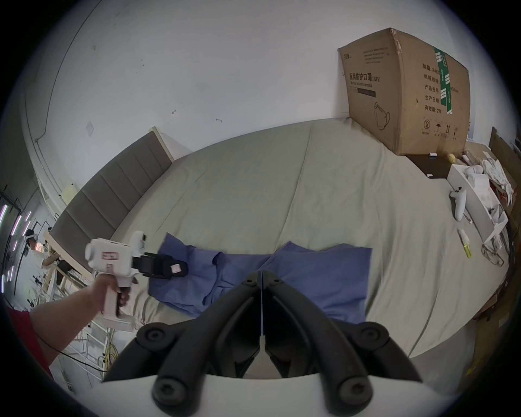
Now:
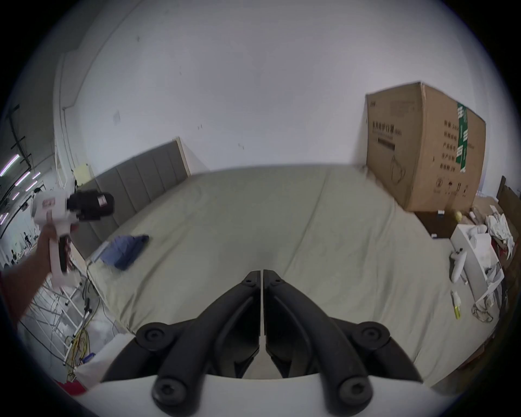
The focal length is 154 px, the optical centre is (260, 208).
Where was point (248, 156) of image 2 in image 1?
[228, 129]
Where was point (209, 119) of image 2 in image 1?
[181, 101]
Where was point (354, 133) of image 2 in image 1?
[332, 87]
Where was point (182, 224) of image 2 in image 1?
[174, 207]
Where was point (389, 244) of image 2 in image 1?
[385, 185]
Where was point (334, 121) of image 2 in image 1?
[308, 78]
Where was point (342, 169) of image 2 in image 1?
[326, 123]
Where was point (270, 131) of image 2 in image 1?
[245, 99]
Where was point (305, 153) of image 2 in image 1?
[285, 114]
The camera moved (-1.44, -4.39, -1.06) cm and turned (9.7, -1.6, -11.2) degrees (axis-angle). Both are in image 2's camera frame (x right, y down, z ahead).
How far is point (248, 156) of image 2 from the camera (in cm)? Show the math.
Match in image 1: (228, 129)
Lens distortion: too large to triangulate
Depth by eye: about 114.4 cm
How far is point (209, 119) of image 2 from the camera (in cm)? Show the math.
Match in image 1: (181, 101)
Lens distortion: too large to triangulate
Depth by eye: about 104.0 cm
